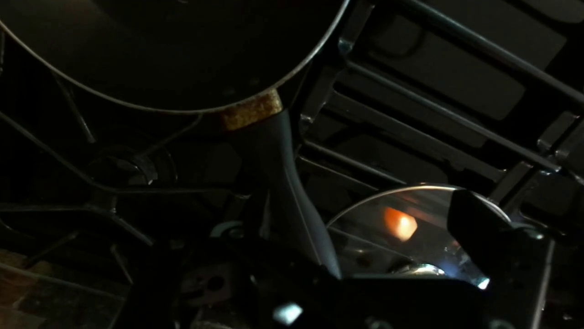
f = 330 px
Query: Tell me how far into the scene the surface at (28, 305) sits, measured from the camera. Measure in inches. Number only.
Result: 14.5
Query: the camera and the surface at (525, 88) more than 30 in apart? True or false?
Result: False
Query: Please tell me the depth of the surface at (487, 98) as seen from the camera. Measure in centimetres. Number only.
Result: 28.9
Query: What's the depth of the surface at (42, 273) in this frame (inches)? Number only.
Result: 15.6
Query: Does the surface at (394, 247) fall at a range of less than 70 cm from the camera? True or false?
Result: True
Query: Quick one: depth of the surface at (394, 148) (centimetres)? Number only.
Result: 30.1
